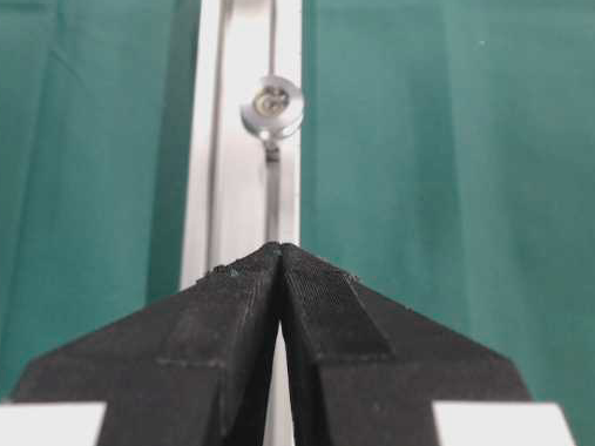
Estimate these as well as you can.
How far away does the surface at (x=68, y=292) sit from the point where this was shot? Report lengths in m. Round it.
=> The surface at (x=68, y=292) sits about 0.39 meters away.
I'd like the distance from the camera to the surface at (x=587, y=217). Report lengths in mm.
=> I'd estimate 419 millimeters.
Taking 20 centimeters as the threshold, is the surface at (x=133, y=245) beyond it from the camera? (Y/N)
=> Y.
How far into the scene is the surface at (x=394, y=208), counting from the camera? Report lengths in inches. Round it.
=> About 16 inches from the camera.
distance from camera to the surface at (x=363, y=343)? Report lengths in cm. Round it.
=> That's 7 centimeters.
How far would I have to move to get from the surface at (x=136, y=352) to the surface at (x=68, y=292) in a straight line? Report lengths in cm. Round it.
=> About 34 centimeters.
